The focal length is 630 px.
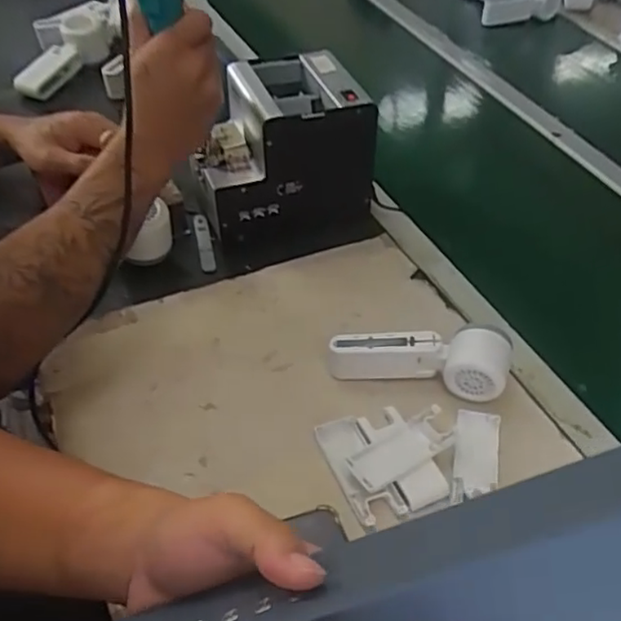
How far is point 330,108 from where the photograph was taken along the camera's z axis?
0.717 metres

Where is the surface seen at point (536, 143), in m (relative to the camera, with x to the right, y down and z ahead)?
(0.345, -0.245, 0.973)

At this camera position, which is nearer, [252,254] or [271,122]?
[271,122]

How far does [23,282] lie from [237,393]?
0.192m

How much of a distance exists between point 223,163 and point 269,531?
527 millimetres

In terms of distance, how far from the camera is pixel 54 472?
34.1 centimetres

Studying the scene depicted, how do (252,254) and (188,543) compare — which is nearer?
(188,543)

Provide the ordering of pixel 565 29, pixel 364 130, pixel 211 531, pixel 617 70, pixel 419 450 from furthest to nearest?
pixel 565 29 > pixel 617 70 > pixel 364 130 > pixel 419 450 > pixel 211 531

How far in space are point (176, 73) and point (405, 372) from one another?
1.109 ft

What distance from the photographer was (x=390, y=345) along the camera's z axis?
1.919 feet

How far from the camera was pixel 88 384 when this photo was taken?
0.596 m

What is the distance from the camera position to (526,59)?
54.86 inches

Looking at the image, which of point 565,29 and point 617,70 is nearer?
point 617,70

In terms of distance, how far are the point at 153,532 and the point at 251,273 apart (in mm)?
433

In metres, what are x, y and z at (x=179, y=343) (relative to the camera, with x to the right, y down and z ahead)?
(-0.125, 0.037, 0.638)

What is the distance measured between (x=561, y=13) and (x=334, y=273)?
3.077 ft

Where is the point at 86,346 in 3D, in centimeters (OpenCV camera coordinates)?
(-21.1, 4.0, 63.4)

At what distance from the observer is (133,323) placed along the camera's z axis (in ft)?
2.140

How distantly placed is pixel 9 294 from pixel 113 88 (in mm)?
541

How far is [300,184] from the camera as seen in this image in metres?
0.713

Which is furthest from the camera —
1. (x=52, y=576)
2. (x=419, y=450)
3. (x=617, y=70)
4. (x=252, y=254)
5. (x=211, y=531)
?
(x=617, y=70)

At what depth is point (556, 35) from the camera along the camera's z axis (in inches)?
53.12

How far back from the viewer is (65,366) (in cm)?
61.9
